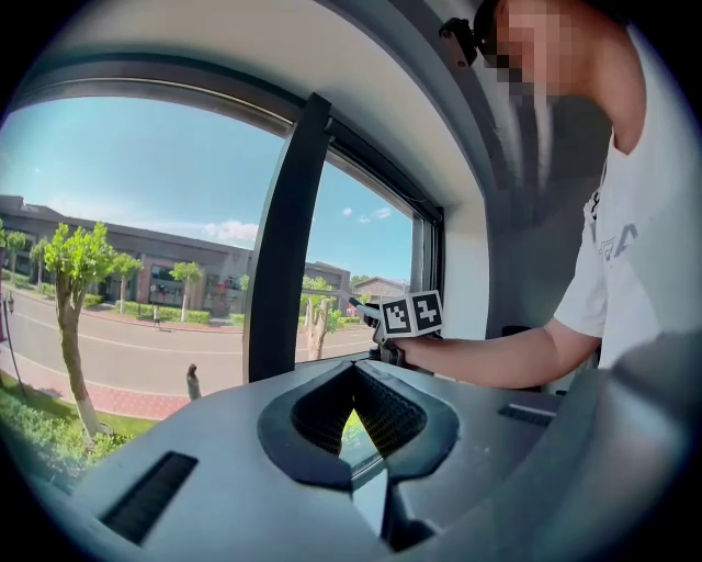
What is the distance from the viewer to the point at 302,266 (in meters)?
0.389

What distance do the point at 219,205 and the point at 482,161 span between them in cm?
131.4

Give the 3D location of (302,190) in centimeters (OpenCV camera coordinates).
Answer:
(-12.0, -21.6, 37.2)

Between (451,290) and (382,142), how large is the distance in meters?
0.841

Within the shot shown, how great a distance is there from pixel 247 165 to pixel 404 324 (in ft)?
1.806

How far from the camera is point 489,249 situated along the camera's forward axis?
2.431ft

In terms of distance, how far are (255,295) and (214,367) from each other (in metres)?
0.249

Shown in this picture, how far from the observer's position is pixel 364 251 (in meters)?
0.654

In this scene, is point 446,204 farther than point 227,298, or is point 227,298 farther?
point 446,204

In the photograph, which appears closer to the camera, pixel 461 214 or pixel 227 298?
pixel 227 298

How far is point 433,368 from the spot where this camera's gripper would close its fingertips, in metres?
0.229

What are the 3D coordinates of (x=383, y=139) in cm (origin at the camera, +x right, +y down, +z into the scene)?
(13.0, -55.6, 54.6)

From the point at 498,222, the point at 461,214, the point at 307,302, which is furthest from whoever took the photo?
the point at 498,222

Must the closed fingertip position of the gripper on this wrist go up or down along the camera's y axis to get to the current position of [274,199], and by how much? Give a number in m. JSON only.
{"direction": "up", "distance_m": 0.227}

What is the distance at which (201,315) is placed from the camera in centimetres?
31.6

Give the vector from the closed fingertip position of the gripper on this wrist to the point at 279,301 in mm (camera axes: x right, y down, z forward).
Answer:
(-163, -3, 232)

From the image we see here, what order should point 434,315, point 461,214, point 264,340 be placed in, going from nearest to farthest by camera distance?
point 434,315, point 264,340, point 461,214

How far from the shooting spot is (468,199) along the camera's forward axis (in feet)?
2.653

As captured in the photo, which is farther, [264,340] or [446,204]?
[446,204]

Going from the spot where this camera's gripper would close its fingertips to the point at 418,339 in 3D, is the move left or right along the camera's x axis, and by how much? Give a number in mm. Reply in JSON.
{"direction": "right", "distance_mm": 113}

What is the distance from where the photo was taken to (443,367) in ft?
0.809

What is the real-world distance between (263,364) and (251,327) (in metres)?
0.086

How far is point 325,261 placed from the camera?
21.14 inches

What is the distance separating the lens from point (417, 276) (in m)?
0.958

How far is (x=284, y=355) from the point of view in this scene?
0.346 metres

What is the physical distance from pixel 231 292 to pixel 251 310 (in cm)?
11.7

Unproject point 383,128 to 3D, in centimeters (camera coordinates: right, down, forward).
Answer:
(12.2, -56.2, 49.4)
